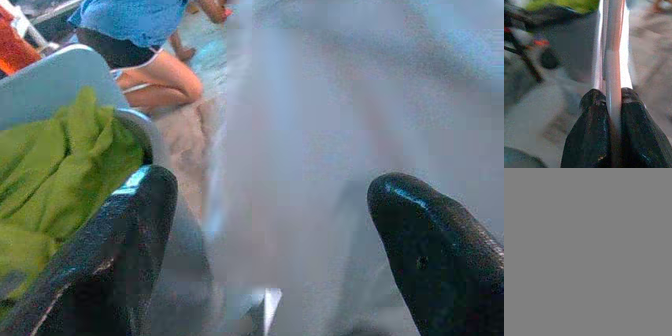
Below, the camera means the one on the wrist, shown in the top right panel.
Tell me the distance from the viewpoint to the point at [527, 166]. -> Maybe 43.7cm.
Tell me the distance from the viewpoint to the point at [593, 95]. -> Maybe 8.2cm.
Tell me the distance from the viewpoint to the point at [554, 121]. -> Maybe 95.1cm.
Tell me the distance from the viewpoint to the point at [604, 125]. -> Maybe 6.4cm.
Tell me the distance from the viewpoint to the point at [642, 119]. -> Maybe 6.4cm.
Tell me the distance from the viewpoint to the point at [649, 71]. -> Maybe 103.3cm.
